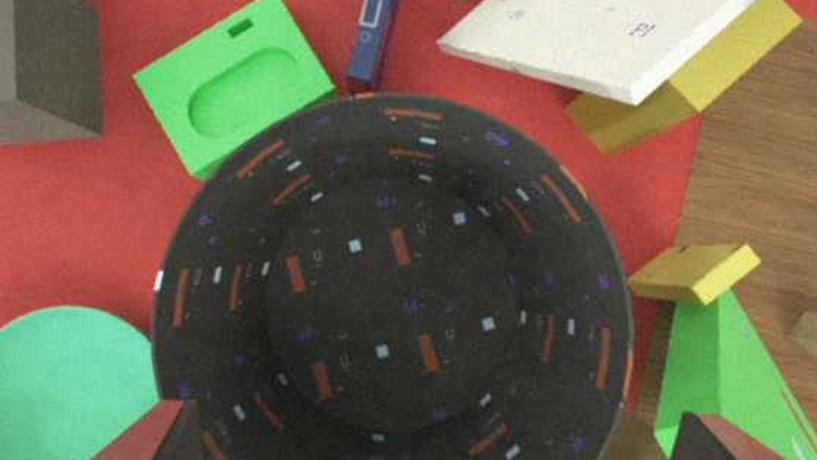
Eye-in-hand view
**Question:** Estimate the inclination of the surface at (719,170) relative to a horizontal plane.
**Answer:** About 0 deg

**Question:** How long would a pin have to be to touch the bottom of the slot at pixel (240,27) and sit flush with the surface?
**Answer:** About 0.5 inches

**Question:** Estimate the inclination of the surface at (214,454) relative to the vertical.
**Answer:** About 1 deg

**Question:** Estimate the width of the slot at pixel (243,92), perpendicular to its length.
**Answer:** About 1.4 inches

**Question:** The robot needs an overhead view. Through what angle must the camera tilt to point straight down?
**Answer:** About 3 deg

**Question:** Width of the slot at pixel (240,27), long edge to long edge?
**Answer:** About 0.3 inches

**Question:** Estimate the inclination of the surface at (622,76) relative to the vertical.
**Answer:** About 36 deg

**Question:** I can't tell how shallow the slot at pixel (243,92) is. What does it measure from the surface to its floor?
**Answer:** About 0.4 inches

